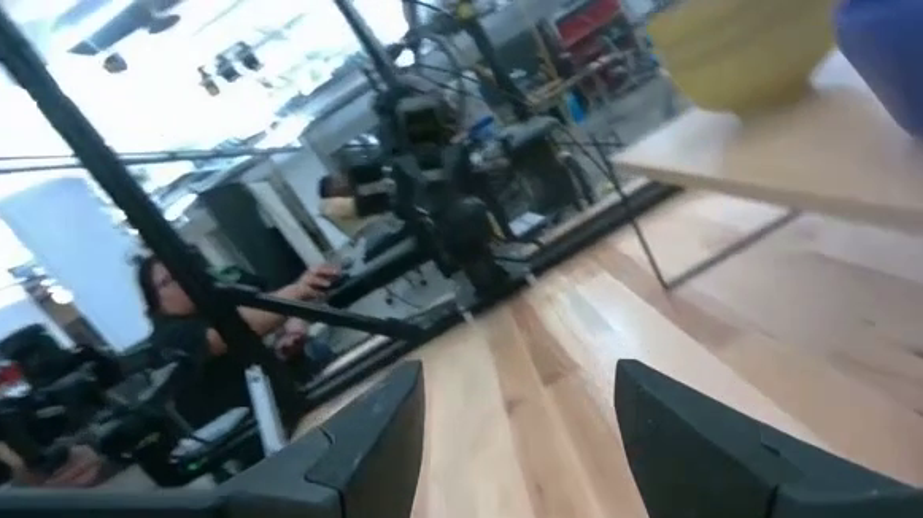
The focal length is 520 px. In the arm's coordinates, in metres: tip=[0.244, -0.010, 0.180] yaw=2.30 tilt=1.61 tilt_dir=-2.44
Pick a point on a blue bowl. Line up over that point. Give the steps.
Blue bowl: pixel (907, 38)
Spot straight below the gripper: below the picture
Offset right in the picture ≈ 0.154 m
Offset up in the picture ≈ 0.087 m
Picture right, in the arm's axes = (cos(yaw), sin(yaw)) = (cos(2.30), sin(2.30)) = (-0.666, 0.746)
Picture up, in the arm's axes = (-sin(yaw), cos(yaw)) = (-0.746, -0.666)
Move = offset right × picture right + offset up × picture up = 0.154 × (-0.666, 0.746) + 0.087 × (-0.746, -0.666) = (-0.167, 0.057) m
Target = tip + move = (0.244, -0.010) + (-0.167, 0.057) = (0.077, 0.047) m
Length of the move = √((-0.167)² + 0.057²) = 0.176 m
Lined up before the move (within 0.02 m)? 0.176 ≥ 0.02, so no
